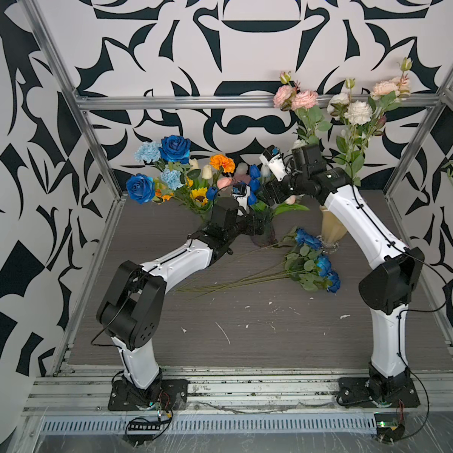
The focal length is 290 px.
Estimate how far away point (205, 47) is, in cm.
83.3
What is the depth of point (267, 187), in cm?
77.2
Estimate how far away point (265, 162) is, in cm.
77.4
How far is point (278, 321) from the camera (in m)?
0.887
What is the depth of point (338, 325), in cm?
88.6
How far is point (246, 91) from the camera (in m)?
0.951
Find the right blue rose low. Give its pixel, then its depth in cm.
(323, 281), 93.2 cm
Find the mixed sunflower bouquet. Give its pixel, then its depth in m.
(166, 168), 0.668 m
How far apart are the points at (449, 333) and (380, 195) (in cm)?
59.6
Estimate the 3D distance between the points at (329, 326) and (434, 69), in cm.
86.8
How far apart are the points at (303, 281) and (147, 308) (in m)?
0.589
